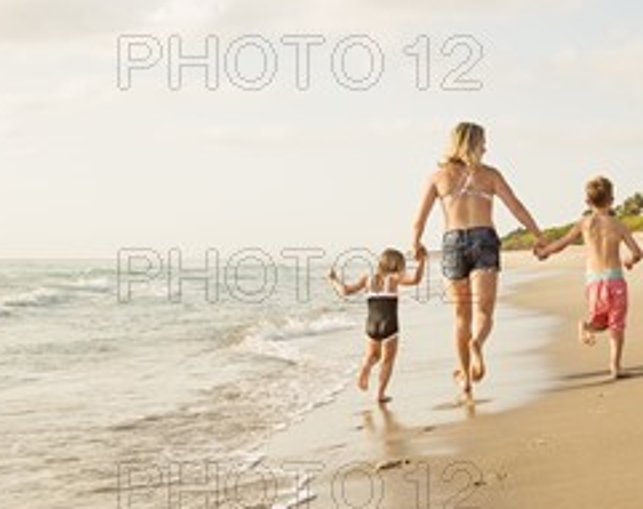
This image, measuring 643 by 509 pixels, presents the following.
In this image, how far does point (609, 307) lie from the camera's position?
904 centimetres

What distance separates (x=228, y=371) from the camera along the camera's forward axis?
13.6 meters

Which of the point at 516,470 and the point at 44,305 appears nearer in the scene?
the point at 516,470

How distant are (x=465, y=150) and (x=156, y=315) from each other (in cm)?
2015

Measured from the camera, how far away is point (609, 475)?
202 inches

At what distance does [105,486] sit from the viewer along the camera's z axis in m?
6.56

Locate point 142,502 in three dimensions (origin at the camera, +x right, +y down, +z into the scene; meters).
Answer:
(-1.11, 1.55, 6.07)

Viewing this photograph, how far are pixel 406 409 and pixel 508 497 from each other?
3.82 metres

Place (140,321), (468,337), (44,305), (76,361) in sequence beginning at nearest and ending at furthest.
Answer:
(468,337) < (76,361) < (140,321) < (44,305)

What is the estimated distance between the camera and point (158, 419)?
9.53 m

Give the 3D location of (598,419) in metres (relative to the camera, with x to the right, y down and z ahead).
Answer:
(2.02, 1.20, 6.84)

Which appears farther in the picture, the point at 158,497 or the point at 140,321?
the point at 140,321

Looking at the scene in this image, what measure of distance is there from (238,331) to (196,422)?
1183 centimetres

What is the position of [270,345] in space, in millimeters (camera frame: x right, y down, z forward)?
(-918, 1686, 17816)

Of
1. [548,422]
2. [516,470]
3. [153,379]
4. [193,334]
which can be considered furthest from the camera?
[193,334]

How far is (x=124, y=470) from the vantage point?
23.3 ft

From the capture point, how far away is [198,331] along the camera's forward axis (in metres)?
21.7

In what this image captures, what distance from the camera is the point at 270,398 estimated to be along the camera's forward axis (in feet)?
35.6

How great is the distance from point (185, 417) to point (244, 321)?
50.1ft

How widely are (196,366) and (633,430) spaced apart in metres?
9.21

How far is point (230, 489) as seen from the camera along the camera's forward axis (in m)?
6.34

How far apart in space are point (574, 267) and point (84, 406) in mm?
37857

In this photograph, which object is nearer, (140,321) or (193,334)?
(193,334)
